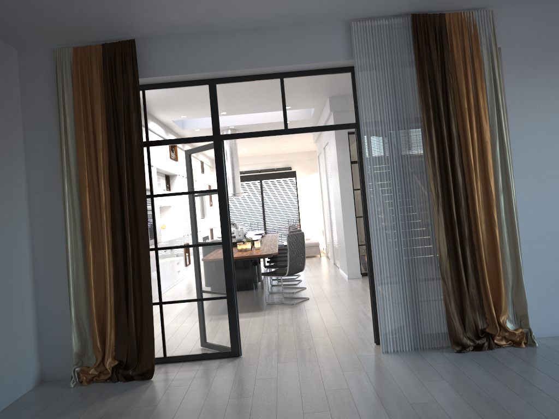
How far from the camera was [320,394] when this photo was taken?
3541 millimetres

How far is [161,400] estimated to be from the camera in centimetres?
371

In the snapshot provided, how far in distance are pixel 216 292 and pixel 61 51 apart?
2682 millimetres

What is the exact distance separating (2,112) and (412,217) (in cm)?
372

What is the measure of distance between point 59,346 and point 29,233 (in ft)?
3.52

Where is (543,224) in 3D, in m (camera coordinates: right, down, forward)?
(2.43, 0.25, 4.46)

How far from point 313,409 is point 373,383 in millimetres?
603

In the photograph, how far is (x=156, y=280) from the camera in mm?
4672

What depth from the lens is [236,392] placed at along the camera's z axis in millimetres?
3731

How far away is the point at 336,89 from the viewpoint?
15.5 feet

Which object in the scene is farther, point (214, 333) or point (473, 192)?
point (214, 333)

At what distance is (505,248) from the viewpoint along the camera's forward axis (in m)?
4.36

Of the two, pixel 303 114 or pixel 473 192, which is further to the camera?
pixel 303 114

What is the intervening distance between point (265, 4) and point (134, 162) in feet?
5.82

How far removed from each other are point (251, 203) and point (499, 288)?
44.8ft

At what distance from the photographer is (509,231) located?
172 inches

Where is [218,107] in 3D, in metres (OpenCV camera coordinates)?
(-0.59, -0.87, 4.71)

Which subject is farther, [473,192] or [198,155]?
[198,155]

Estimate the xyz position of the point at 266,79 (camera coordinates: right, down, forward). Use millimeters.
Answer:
(-130, -1143, 4705)

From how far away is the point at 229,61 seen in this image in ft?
14.8

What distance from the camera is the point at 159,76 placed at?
4500 mm
